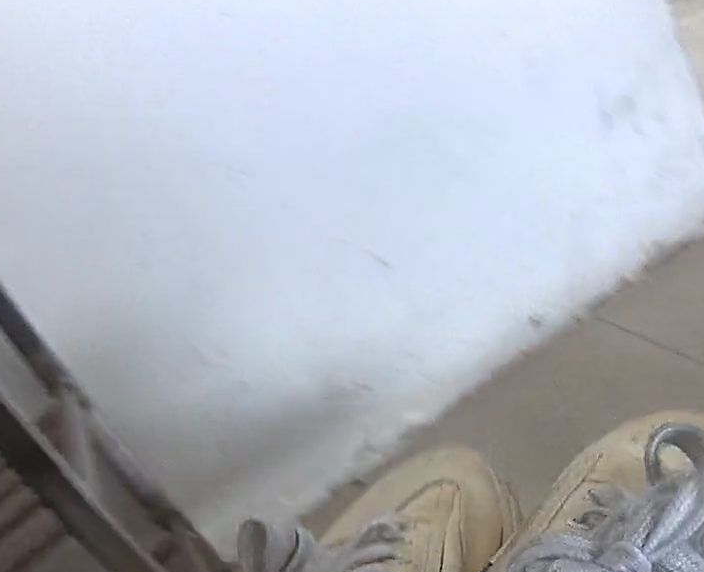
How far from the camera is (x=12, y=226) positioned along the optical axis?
475 mm

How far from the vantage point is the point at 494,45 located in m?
0.581

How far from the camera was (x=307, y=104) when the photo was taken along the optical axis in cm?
53.9

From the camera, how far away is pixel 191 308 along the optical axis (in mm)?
538

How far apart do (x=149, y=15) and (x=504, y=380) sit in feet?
1.382

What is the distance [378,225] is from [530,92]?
17.4cm

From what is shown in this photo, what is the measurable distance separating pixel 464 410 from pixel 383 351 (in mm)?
94

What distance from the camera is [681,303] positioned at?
63.9 centimetres

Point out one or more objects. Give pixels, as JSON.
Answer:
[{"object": "loose grey laces", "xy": [623, 564]}]

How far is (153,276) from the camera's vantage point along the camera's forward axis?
52.4 cm

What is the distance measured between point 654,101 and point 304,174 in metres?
0.341

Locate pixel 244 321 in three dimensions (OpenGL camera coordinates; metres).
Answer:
(-0.080, -0.025, -0.557)

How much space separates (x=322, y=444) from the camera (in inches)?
23.71

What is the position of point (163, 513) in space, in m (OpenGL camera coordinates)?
(-0.142, -0.163, -0.524)

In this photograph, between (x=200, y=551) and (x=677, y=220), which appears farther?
(x=677, y=220)

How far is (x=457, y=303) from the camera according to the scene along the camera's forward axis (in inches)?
24.48

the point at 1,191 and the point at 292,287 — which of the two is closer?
the point at 1,191
